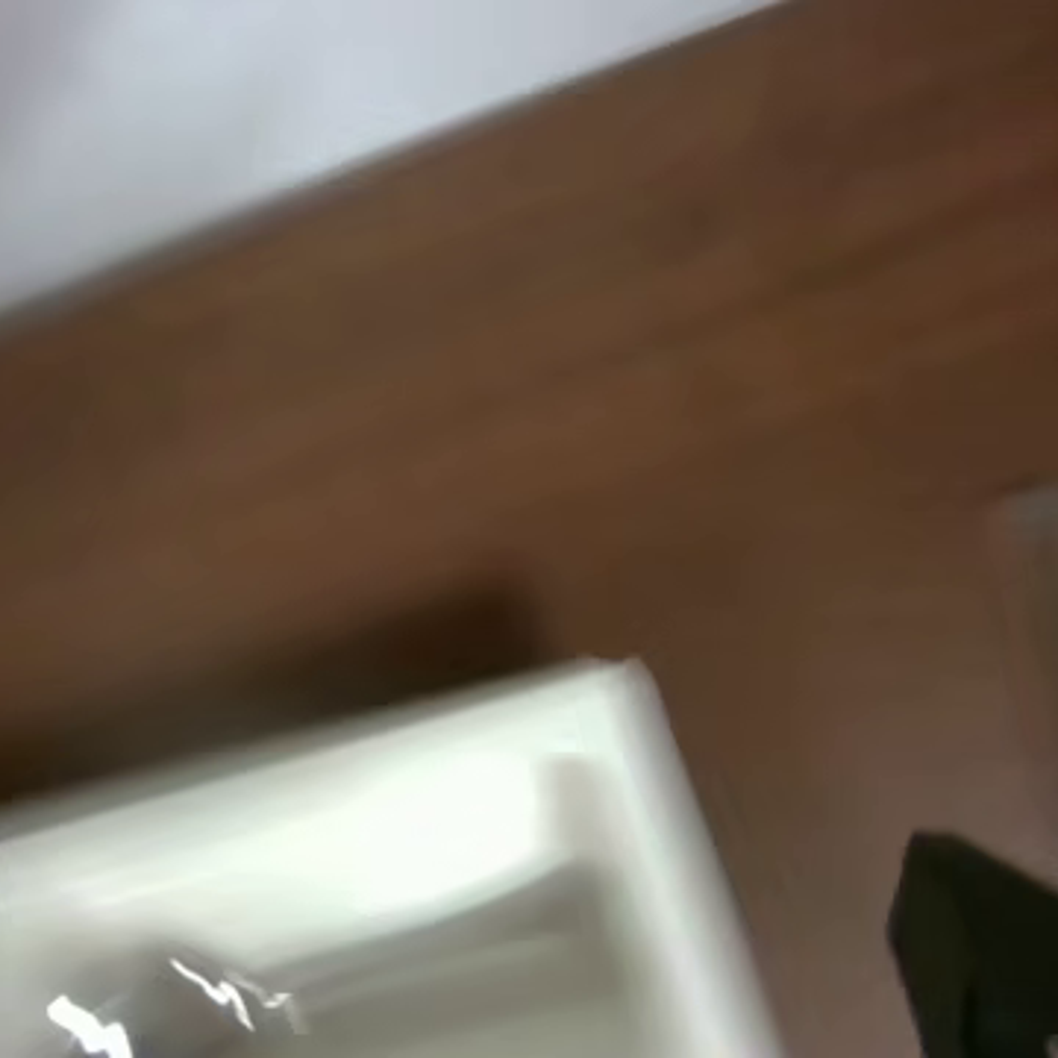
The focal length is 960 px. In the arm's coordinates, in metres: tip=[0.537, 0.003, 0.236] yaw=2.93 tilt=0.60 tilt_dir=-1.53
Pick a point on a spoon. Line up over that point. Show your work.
Spoon: at (216, 997)
Going straight down, the gripper lands at: (539, 742)
Error right in the picture ≈ -0.117 m
Error up in the picture ≈ -0.095 m
Picture right, in the arm's axes = (cos(yaw), sin(yaw)) = (cos(2.93), sin(2.93)) = (-0.978, 0.210)
Picture up, in the arm's axes = (-sin(yaw), cos(yaw)) = (-0.210, -0.978)
Move = error right × picture right + error up × picture up = -0.117 × (-0.978, 0.210) + (-0.095) × (-0.210, -0.978) = (0.134, 0.068) m
New position = tip + move = (0.537, 0.003) + (0.134, 0.068) = (0.671, 0.071) m
Length of the move = √(0.134² + 0.068²) = 0.150 m
Lined up before the move (within 0.02 m)? 0.150 ≥ 0.02, so no
